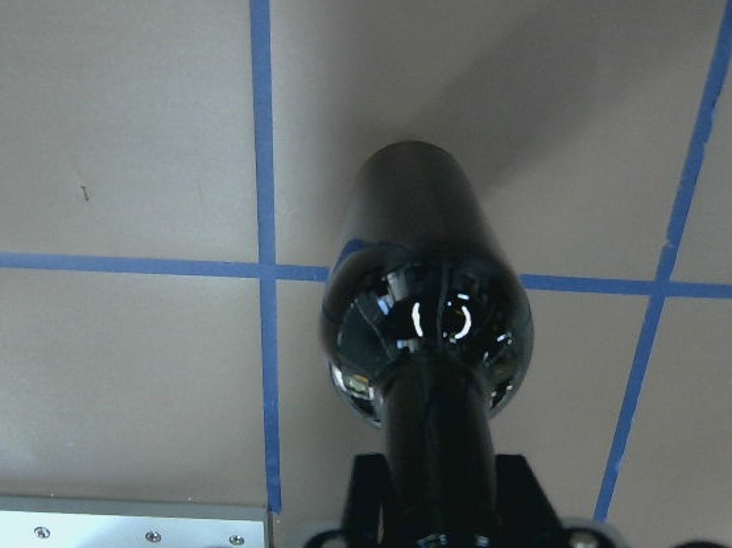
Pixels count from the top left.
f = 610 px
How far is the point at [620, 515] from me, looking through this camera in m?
0.44
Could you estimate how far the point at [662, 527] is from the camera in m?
0.45
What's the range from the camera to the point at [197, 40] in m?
0.32
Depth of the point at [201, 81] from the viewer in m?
0.33
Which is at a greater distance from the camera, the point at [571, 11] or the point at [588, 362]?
point at [588, 362]
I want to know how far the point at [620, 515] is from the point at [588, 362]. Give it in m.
0.14
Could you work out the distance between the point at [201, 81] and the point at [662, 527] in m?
0.44
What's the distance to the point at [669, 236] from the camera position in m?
0.35
